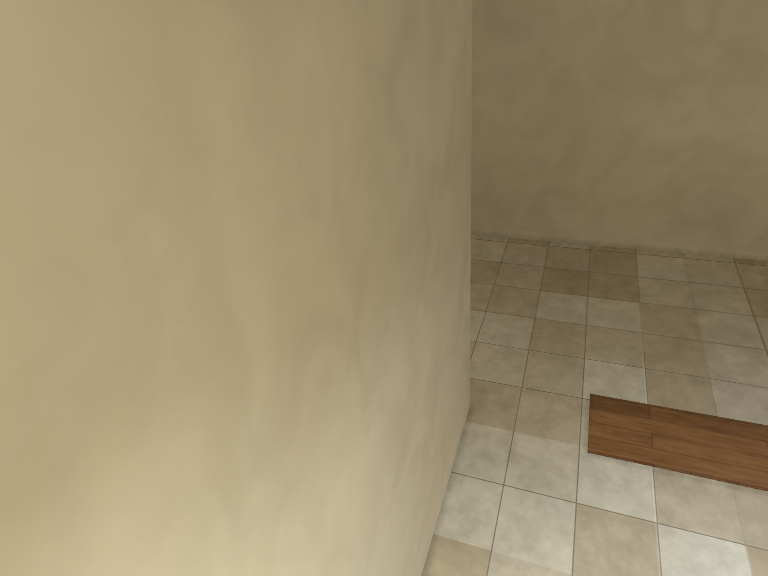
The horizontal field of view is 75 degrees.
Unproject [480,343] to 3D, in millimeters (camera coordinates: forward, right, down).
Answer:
(4432, 849, 489)

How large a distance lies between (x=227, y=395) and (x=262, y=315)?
0.547 feet

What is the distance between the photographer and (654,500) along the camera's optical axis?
122.31 inches

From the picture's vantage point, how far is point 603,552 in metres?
2.880

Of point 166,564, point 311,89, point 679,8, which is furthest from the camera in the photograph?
point 679,8

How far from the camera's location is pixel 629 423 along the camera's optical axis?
11.728 ft

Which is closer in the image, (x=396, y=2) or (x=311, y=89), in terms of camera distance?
(x=311, y=89)

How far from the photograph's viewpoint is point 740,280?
4830 mm

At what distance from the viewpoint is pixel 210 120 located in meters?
0.785

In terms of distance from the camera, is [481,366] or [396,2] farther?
[481,366]

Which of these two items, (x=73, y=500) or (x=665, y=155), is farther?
(x=665, y=155)

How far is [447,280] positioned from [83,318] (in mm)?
2058

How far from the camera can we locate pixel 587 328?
446.5 cm

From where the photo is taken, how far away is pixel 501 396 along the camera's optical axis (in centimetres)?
390.9

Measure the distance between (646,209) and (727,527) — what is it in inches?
126.77

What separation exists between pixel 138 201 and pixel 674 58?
198.31 inches

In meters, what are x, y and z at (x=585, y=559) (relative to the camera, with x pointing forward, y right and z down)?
(2.858, 1.144, 1.541)

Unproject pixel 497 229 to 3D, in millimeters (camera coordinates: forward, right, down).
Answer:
(5882, 1326, -683)

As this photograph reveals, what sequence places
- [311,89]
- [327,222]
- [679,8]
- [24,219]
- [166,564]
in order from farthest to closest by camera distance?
1. [679,8]
2. [327,222]
3. [311,89]
4. [166,564]
5. [24,219]

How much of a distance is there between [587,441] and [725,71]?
11.090ft

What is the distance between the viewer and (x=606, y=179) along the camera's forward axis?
5.143 m

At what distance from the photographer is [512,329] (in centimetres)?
454.7

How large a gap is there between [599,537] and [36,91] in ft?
11.032
